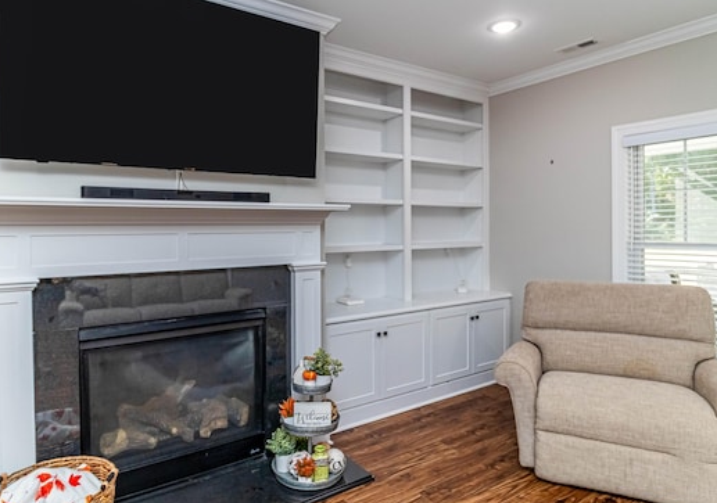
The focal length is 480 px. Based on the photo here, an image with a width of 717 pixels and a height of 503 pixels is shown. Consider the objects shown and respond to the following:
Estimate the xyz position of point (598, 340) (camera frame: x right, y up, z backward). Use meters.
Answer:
(1.42, -0.52, -2.85)

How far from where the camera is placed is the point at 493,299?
404cm

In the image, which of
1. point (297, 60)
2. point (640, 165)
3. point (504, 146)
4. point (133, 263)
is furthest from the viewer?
point (504, 146)

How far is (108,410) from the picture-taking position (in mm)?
2366

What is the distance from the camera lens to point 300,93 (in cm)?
277

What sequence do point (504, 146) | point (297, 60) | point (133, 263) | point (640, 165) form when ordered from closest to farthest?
1. point (133, 263)
2. point (297, 60)
3. point (640, 165)
4. point (504, 146)

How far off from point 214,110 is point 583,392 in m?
2.39

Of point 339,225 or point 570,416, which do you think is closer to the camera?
point 570,416

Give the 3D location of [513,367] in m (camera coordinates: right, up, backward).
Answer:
(0.83, -0.62, -2.59)

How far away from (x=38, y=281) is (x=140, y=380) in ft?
2.22

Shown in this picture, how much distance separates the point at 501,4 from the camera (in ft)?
8.86

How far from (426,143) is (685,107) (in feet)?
6.32

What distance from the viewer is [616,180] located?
3430 mm

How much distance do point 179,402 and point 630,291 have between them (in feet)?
8.63

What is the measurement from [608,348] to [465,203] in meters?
1.82

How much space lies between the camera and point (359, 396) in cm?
328

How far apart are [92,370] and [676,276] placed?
3533mm

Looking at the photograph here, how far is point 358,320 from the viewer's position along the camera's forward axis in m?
3.25

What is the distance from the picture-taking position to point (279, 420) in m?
2.81

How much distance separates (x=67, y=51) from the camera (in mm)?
2106

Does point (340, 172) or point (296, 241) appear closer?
point (296, 241)

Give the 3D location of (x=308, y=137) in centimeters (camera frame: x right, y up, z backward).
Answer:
(-29, 66, -281)

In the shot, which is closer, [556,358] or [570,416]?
[570,416]
